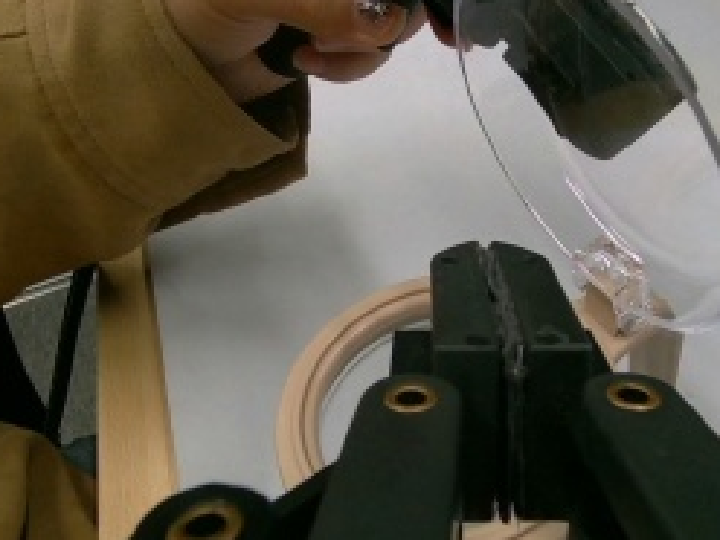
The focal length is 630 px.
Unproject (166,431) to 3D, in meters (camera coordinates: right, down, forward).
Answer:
(-0.080, 0.067, 0.278)

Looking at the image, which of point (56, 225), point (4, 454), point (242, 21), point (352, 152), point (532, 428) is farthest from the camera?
point (352, 152)

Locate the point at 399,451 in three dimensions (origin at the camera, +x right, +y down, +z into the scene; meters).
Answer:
(0.004, 0.017, 0.061)

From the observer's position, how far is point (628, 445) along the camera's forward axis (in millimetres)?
59

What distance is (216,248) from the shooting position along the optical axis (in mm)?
342

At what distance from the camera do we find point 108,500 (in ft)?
0.867

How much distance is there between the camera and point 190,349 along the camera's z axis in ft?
0.967

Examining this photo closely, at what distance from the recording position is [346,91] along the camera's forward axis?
0.430 metres

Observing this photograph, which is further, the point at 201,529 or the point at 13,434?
the point at 13,434

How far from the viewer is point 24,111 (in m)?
0.242

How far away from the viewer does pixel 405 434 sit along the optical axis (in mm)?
64

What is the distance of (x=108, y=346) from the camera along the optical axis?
319mm

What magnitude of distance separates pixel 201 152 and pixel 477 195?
0.476ft

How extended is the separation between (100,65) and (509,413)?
21.0cm

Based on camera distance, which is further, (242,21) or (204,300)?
(204,300)

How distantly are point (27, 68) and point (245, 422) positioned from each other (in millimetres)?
154

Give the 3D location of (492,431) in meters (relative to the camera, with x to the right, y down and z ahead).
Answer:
(0.016, 0.020, 0.077)

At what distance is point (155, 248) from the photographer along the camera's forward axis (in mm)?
352

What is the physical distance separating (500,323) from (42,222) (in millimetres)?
238

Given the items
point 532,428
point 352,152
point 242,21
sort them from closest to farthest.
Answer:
point 532,428 < point 242,21 < point 352,152

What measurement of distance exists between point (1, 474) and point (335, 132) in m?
0.245

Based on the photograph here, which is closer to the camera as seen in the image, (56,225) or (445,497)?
(445,497)
